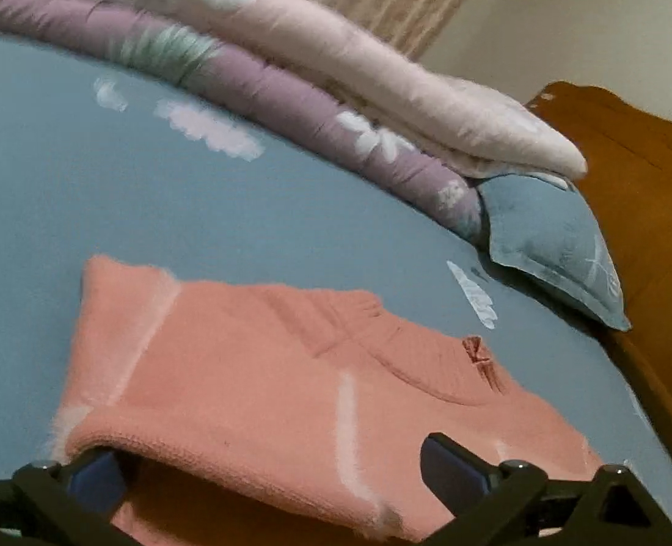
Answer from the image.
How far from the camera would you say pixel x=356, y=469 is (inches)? roughly 7.9 in
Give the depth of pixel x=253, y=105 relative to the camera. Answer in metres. roughly 0.657 m
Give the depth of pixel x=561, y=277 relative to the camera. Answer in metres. roughly 0.771 m
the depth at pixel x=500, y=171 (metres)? roughly 0.843 m
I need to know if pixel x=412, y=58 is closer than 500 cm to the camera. yes
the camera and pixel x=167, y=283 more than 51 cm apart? no
